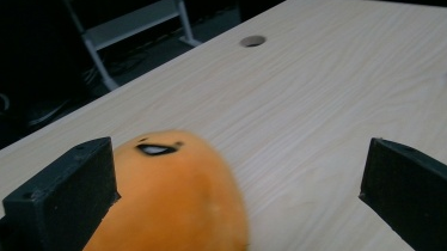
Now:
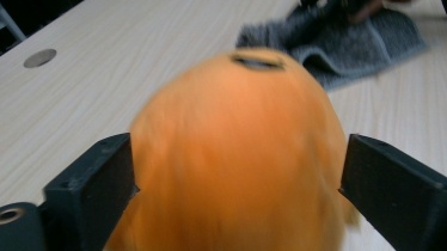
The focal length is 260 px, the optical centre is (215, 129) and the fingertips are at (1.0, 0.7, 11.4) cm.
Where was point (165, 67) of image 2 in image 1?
[375, 68]
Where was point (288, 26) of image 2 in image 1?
out of view
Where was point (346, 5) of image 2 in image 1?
out of view
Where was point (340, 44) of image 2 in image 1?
out of view
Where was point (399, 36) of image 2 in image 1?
out of view
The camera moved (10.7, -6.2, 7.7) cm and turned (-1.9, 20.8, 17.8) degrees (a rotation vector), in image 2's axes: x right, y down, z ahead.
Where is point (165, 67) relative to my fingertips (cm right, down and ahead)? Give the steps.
Same point in image 1: (375, 68)
Lens distortion: small
With the camera's turn undone = (375, 68) rotated by (1.9, -20.8, -17.8) degrees = (243, 40)
Disparity in x = 243 - 165 = 78 px
Pixels from centre = 243 - 215 = 28 px
Depth = (focal length · move right - pixels from centre · move ahead) / disparity = (260 · 10.7 - 28 · 7.7) / 78 = (2782 - 215.6) / 78 = 2566.4 / 78 = 32.9 cm
Right of the camera = (x - centre x) · depth / focal length = (165 - 215) · 32.9 / 260 = -6.3 cm
Down from the camera = (y - centre y) · depth / focal length = (67 - 129) · 32.9 / 260 = -7.8 cm
Offset = (right, down, depth) - fingertips = (-6.3, -7.8, 32.9) - (1.0, 0.7, 11.4) = (-7.3, -8.5, 21.5) cm
If I closed now, would that point be between the fingertips? no
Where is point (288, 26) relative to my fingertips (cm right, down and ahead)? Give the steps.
Same point in image 1: out of view, so can't triangulate
Depth by eye ≈ 26.3 cm
Right of the camera = (x - centre x) · depth / focal length = (288 - 215) · 26.3 / 260 = 7.4 cm
Down from the camera = (y - centre y) · depth / focal length = (26 - 129) · 26.3 / 260 = -10.4 cm
Offset = (right, down, depth) - fingertips = (7.4, -10.4, 26.3) - (1.0, 0.7, 11.4) = (6.4, -11.1, 14.9) cm
If I closed now, would that point be between the fingertips? no
